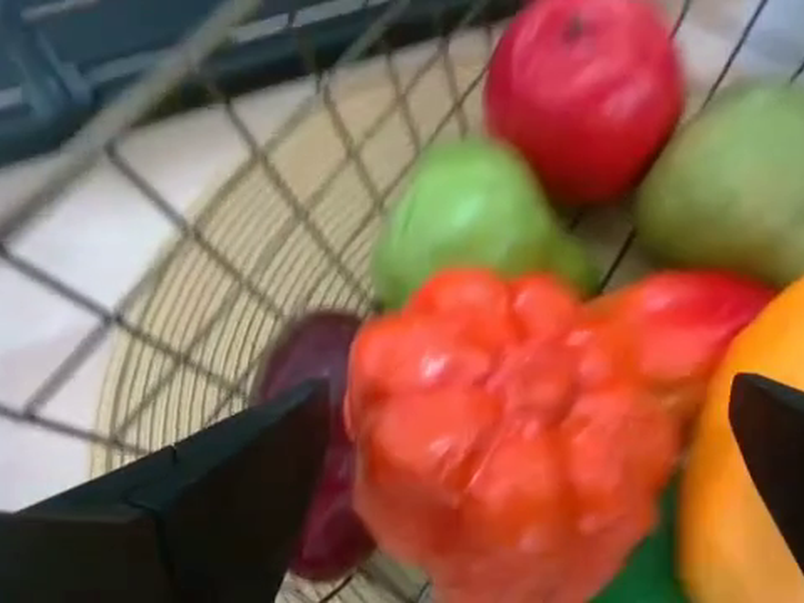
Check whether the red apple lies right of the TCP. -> yes
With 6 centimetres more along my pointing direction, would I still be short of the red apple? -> yes
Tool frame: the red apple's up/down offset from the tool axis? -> 6.8 centimetres up
